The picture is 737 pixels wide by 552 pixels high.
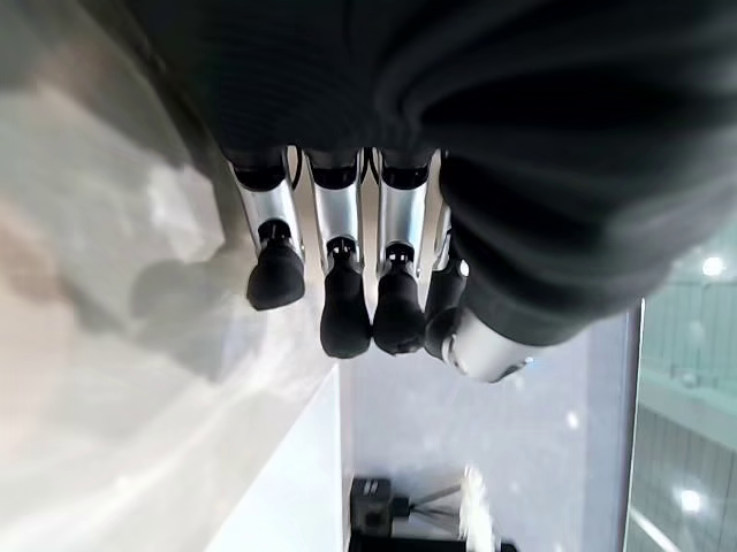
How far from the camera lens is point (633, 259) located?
55 millimetres

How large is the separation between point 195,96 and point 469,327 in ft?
0.263

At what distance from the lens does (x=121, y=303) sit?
0.074 m

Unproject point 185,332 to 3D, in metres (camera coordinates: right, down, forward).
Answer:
(-0.051, 0.009, 0.097)

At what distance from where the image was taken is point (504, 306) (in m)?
0.075

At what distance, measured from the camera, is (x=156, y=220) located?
3.25 inches

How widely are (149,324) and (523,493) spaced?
19.60 inches

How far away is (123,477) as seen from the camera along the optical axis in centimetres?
7.8

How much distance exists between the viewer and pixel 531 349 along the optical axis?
0.089 meters

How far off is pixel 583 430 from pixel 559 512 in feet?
0.361

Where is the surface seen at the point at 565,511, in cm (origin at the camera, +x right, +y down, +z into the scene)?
(23.8, 26.9, 45.5)

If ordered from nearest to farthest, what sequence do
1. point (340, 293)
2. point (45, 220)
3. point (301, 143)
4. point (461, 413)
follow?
1. point (45, 220)
2. point (301, 143)
3. point (340, 293)
4. point (461, 413)

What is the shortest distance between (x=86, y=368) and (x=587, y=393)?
49.6 centimetres

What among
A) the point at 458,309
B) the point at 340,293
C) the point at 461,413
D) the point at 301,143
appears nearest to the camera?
the point at 301,143

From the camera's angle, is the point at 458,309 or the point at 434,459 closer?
the point at 458,309

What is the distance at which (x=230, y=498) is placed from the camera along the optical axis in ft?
0.443

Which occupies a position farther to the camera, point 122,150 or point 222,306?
point 222,306

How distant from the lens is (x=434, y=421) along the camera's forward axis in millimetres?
437

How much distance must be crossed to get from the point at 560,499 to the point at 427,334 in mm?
459

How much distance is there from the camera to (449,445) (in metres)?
0.440

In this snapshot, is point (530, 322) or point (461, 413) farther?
point (461, 413)

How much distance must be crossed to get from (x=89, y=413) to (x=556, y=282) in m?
0.089

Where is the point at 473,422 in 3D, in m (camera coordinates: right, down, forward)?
(0.118, 0.153, 0.439)
